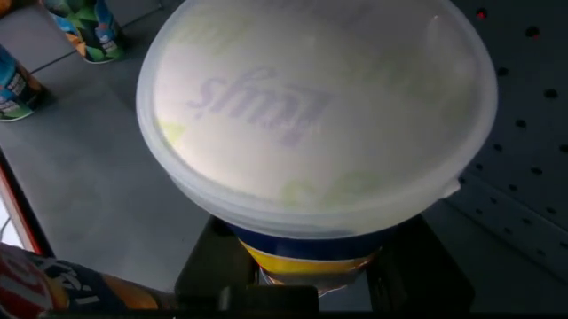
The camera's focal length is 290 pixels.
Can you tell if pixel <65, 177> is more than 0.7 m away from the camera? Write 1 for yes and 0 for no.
0
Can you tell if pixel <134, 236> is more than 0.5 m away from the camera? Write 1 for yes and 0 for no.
0
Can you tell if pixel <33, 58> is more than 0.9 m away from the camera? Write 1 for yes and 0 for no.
0
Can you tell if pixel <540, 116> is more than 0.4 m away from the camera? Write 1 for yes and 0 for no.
0
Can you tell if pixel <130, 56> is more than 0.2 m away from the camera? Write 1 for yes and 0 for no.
1
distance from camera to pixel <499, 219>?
221 mm
